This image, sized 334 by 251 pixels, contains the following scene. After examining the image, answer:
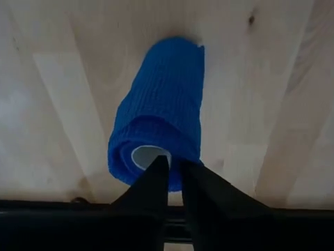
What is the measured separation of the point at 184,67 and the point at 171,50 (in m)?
0.021

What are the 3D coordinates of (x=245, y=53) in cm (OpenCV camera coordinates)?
(6.0, -5.5, 17.7)

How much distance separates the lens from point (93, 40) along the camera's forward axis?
0.569 ft

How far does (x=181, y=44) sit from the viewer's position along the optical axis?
166 mm

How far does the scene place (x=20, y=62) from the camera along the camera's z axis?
7.37 inches

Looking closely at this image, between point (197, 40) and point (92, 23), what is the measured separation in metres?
0.080

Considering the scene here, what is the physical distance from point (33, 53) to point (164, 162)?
161 mm

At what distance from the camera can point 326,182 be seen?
26.4cm

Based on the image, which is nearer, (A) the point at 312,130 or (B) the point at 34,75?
(B) the point at 34,75

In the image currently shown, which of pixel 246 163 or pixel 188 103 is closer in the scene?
pixel 188 103

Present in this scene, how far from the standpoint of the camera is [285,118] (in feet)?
0.697

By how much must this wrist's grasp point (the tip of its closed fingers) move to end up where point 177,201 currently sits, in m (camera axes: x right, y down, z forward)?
(0.009, 0.080, 0.190)

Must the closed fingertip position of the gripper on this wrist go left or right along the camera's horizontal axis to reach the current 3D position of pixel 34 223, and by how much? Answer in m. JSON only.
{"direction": "left", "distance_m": 0.023}

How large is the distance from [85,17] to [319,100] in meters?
0.203

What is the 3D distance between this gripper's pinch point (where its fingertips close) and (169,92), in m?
0.038

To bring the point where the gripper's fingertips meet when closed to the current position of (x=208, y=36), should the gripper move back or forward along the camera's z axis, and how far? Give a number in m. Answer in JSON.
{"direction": "forward", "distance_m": 0.060}

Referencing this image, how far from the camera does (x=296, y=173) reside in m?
0.257

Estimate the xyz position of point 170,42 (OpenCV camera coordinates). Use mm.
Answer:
(3, -61, 166)

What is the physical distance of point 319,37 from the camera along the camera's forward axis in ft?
0.551

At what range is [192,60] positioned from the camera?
0.519ft

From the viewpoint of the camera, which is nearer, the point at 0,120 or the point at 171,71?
the point at 171,71

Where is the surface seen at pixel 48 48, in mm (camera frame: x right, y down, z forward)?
(-97, -63, 179)

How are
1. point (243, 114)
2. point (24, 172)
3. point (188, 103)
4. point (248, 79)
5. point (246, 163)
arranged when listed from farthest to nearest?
point (24, 172) → point (246, 163) → point (243, 114) → point (248, 79) → point (188, 103)

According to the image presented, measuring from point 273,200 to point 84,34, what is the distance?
0.284m

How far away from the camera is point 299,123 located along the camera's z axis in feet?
0.708

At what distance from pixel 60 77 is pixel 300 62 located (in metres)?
0.199

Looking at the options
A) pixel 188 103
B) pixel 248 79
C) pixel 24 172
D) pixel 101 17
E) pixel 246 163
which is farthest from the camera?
pixel 24 172
